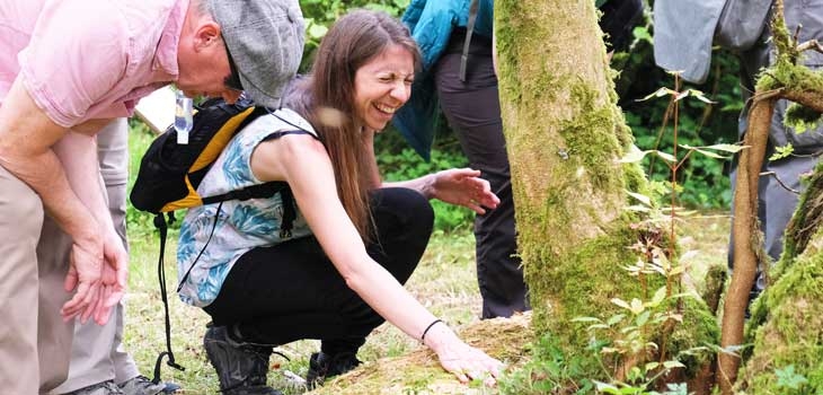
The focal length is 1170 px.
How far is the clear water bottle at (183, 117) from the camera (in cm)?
307.5
